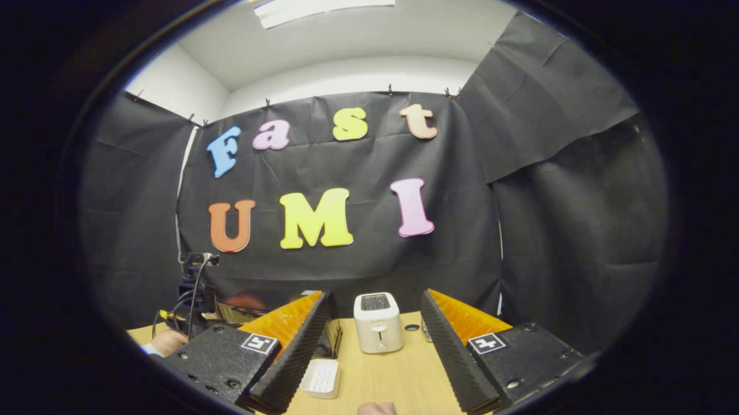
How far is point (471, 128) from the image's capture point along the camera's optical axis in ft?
3.223

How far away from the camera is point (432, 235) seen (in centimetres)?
88.5

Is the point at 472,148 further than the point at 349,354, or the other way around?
the point at 472,148

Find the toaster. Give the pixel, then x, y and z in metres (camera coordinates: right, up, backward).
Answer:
(376, 322), at (0.019, -0.321, -0.414)

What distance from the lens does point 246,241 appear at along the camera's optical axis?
85.5cm

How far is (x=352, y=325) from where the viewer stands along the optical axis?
636 millimetres

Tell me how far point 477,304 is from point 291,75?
2.515 m

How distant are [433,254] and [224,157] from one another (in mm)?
1324

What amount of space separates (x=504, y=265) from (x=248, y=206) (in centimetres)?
135.1

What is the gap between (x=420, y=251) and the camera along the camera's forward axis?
2.844 feet

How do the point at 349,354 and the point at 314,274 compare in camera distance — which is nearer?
the point at 349,354

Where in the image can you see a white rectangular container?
(322, 378)

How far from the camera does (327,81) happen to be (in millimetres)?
1348

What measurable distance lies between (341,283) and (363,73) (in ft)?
6.058

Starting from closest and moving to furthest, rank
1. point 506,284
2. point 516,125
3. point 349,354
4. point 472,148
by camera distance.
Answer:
point 349,354
point 516,125
point 506,284
point 472,148

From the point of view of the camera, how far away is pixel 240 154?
3.132ft

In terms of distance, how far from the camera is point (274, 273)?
0.821 meters

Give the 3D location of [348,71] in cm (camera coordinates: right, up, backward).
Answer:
(-18.7, 142.8, -140.7)

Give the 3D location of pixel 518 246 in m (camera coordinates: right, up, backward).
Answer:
(0.676, -0.192, -0.694)
